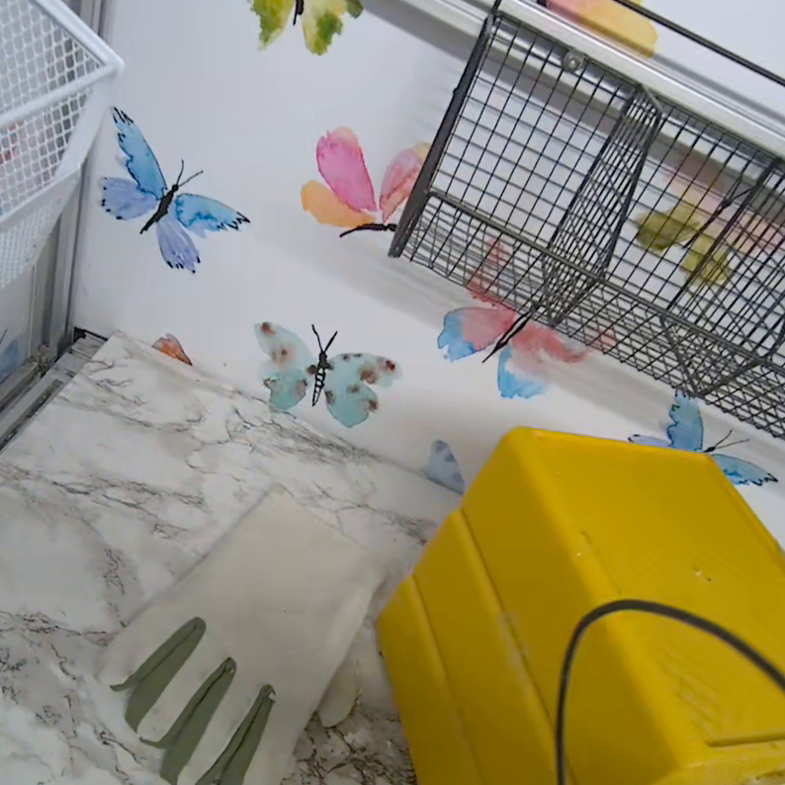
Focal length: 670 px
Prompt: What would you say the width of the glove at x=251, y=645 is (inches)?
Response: 5.6

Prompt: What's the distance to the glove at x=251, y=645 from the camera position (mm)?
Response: 499

